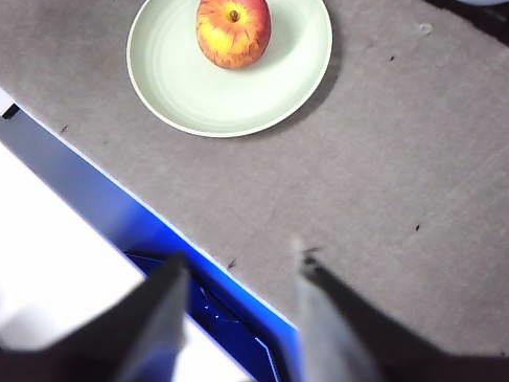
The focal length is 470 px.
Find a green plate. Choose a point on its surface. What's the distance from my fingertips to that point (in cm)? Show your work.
Where the fingertips would meet: pixel (243, 263), depth ≈ 13.4 cm
Green plate: pixel (294, 58), depth ≈ 46.0 cm
Forward = object depth - fingertip depth = 46.0 - 13.4 = 32.6 cm
Right of the fingertips ≈ 5.0 cm
Down from the fingertips ≈ -13.7 cm
Total distance = sqrt(forward^2 + right^2 + down^2) = sqrt(32.6^2 + 5.0^2 + (-13.7)^2) = 35.7 cm
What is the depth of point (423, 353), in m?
0.08
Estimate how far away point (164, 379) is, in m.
0.10
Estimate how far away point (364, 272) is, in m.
0.40
